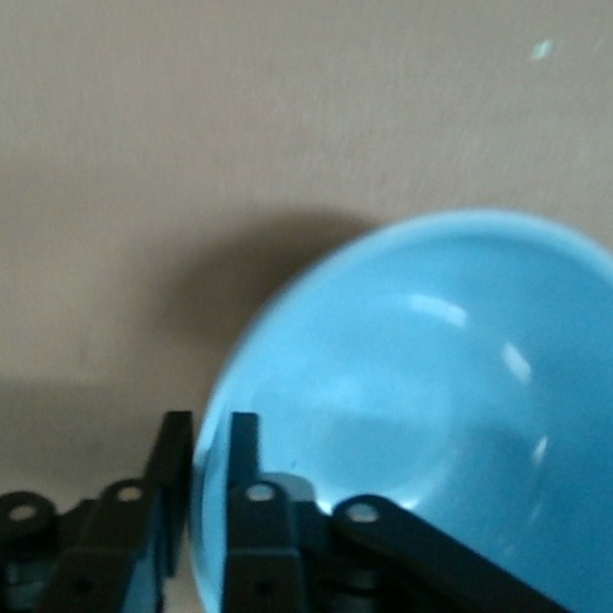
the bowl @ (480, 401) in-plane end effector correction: right 0.083 meters and up 0.010 meters
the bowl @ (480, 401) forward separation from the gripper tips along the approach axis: 0.028 meters
